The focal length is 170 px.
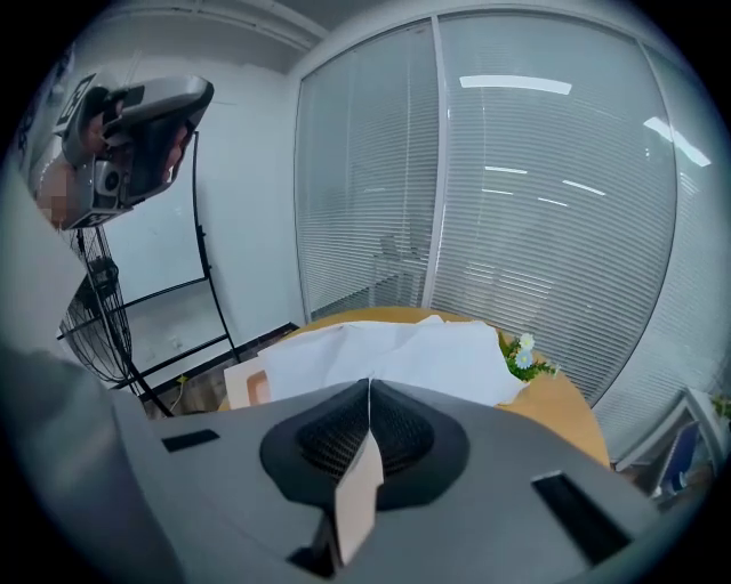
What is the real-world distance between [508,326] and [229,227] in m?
1.875

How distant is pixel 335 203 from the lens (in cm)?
101.9

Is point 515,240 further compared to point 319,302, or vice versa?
point 319,302

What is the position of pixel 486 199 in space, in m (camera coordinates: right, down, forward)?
(0.487, -0.390, 0.568)

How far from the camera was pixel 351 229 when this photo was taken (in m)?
1.011

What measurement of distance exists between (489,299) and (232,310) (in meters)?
1.776

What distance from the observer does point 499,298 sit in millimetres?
644

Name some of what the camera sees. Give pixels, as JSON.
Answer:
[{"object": "little plant", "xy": [524, 355]}]

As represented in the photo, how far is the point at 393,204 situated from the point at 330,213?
1.504 ft

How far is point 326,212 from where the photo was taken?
108.7cm

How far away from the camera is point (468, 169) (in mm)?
564

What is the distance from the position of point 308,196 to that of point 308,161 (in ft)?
0.876

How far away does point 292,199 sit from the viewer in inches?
48.84

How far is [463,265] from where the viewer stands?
0.708 meters

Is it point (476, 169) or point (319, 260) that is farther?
point (319, 260)

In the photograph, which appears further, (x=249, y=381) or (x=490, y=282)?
(x=490, y=282)

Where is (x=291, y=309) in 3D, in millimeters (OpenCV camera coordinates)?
(-762, 155, 1679)

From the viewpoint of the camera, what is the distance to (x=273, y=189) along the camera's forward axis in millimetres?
1246
